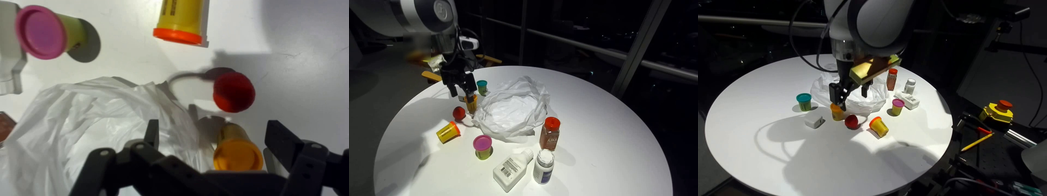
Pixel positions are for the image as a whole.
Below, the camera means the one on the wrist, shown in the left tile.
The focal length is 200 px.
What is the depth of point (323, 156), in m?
0.106
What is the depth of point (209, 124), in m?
0.262
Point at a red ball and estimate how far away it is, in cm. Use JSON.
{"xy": [233, 91], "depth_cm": 20.0}
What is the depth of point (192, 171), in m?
0.088
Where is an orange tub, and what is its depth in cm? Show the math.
Location: (237, 156)
Endpoints: (216, 147), (257, 147)
Apparent span = 257 - 216 = 41 px
True span ≈ 3.8 cm
Depth = focal length · true span / apparent span = 200 · 3.8 / 41 = 18.5 cm
